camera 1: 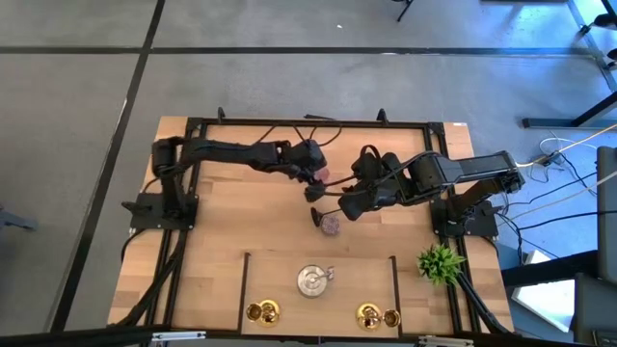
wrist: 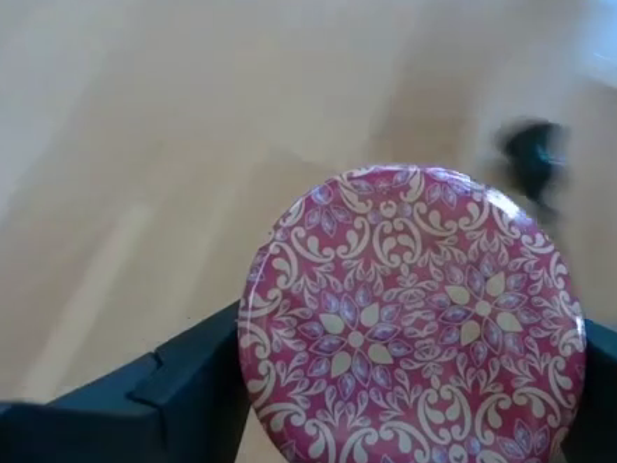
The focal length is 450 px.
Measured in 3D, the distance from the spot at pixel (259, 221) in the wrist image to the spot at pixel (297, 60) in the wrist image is 3.8 inches.
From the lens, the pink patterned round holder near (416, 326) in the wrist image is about 3.0 inches away.
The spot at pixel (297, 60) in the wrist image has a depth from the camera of 10.0 inches.
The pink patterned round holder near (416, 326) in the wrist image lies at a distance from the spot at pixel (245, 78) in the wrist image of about 8.1 inches.
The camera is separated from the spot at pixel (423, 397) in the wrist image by 2.9 inches.
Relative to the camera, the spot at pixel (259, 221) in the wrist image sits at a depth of 8.7 inches.
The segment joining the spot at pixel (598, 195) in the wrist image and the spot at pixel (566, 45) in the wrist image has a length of 4.1 inches.
